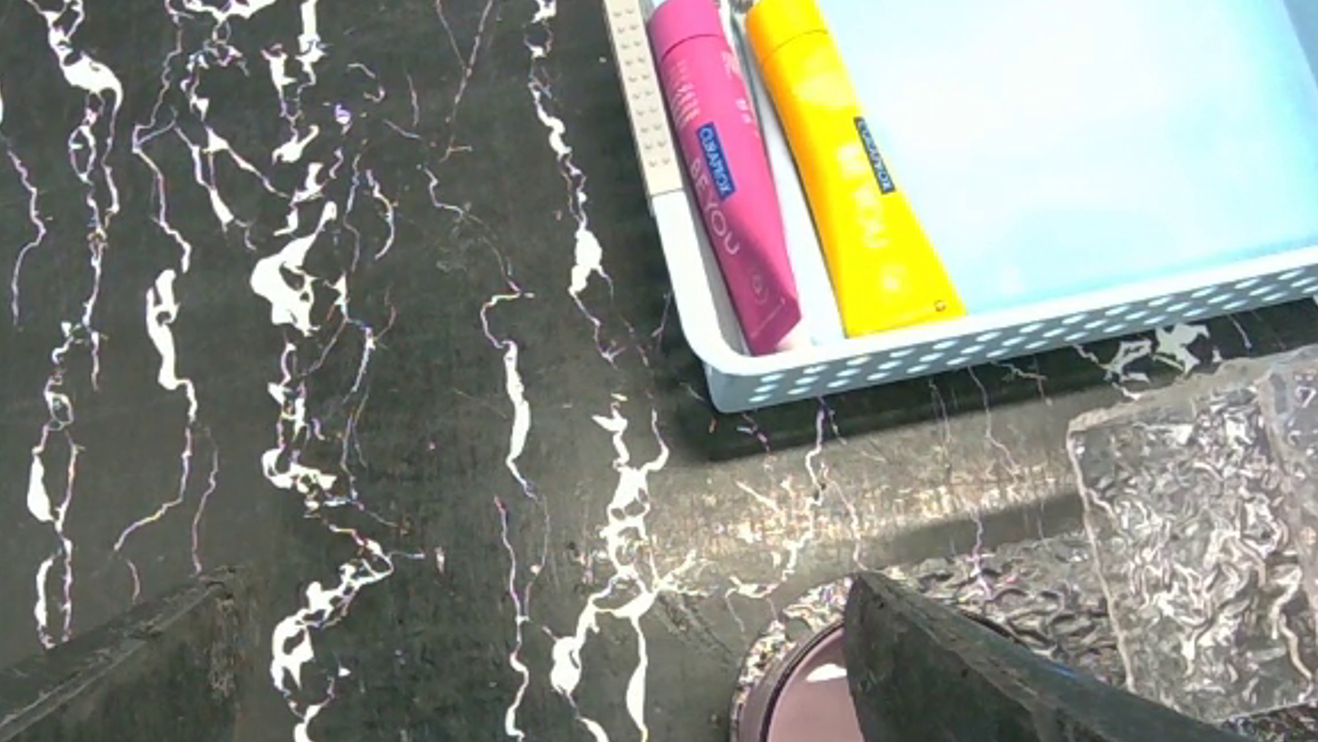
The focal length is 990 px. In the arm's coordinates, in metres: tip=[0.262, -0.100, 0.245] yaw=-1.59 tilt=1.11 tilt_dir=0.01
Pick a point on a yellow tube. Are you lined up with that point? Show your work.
Yellow tube: pixel (893, 289)
Spot straight below the gripper: (590, 665)
Gap right in the picture ≈ 0.117 m
Gap up in the picture ≈ 0.140 m
Picture right, in the arm's axes = (cos(yaw), sin(yaw)) = (cos(-1.59), sin(-1.59)) = (-0.019, -1.000)
Picture up, in the arm's axes = (-sin(yaw), cos(yaw)) = (1.000, -0.019)
Move = gap right × picture right + gap up × picture up = 0.117 × (-0.019, -1.000) + 0.140 × (1.000, -0.019) = (0.138, -0.120) m
Goal = tip + move = (0.262, -0.100) + (0.138, -0.120) = (0.400, -0.220) m
Length of the move = √(0.138² + (-0.120)²) = 0.183 m
Lined up (within 0.02 m)? 0.183 ≥ 0.02, so no
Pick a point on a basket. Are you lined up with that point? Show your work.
Basket: pixel (1191, 136)
Spot straight below the gripper: (590, 665)
Gap right in the picture ≈ 0.244 m
Gap up in the picture ≈ 0.208 m
Picture right, in the arm's axes = (cos(yaw), sin(yaw)) = (cos(-1.59), sin(-1.59)) = (-0.019, -1.000)
Picture up, in the arm's axes = (-sin(yaw), cos(yaw)) = (1.000, -0.019)
Move = gap right × picture right + gap up × picture up = 0.244 × (-0.019, -1.000) + 0.208 × (1.000, -0.019) = (0.203, -0.248) m
Goal = tip + move = (0.262, -0.100) + (0.203, -0.248) = (0.465, -0.348) m
Length of the move = √(0.203² + (-0.248)²) = 0.320 m
Lined up (within 0.02 m)? 0.320 ≥ 0.02, so no
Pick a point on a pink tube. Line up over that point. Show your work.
Pink tube: pixel (719, 136)
Spot straight below the gripper: (590, 665)
Gap right in the picture ≈ 0.051 m
Gap up in the picture ≈ 0.195 m
Picture right, in the arm's axes = (cos(yaw), sin(yaw)) = (cos(-1.59), sin(-1.59)) = (-0.019, -1.000)
Picture up, in the arm's axes = (-sin(yaw), cos(yaw)) = (1.000, -0.019)
Move = gap right × picture right + gap up × picture up = 0.051 × (-0.019, -1.000) + 0.195 × (1.000, -0.019) = (0.194, -0.055) m
Goal = tip + move = (0.262, -0.100) + (0.194, -0.055) = (0.456, -0.155) m
Length of the move = √(0.194² + (-0.055)²) = 0.202 m
Lined up before moving (within 0.02 m)? 0.202 ≥ 0.02, so no
